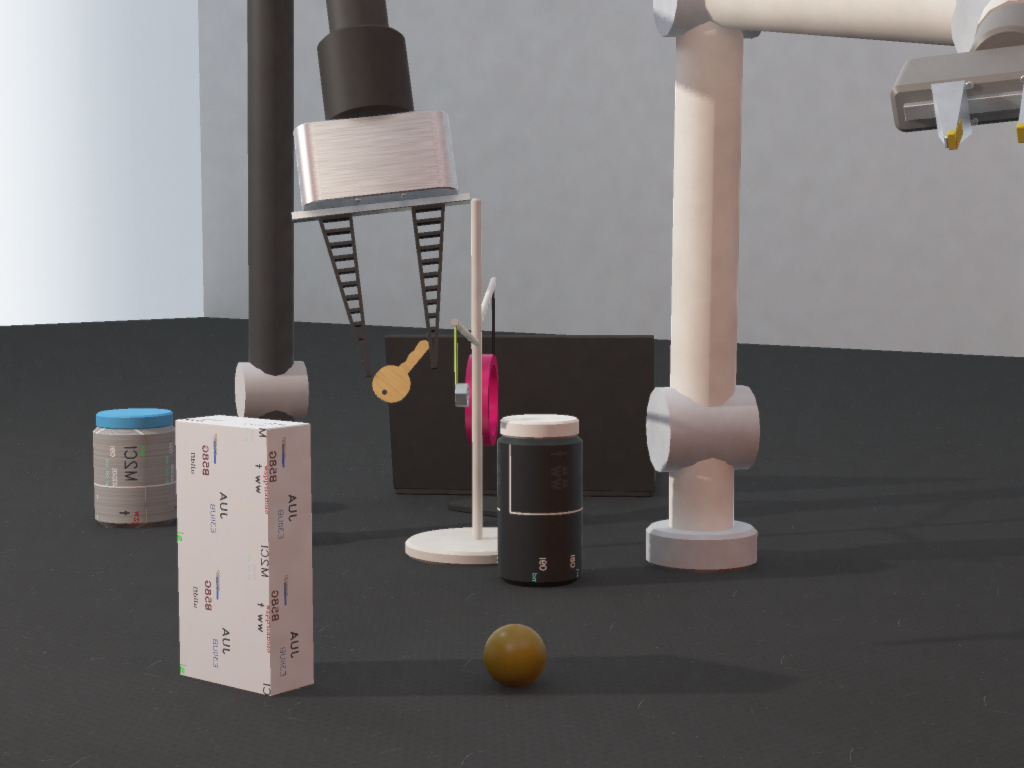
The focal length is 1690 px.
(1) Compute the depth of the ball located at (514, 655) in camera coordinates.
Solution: Approximately 1.13 m
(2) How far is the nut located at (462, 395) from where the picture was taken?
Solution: Approximately 1.47 m
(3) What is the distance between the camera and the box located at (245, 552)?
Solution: Approximately 1.14 m
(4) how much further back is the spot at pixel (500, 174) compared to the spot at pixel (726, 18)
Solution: Approximately 4.08 m
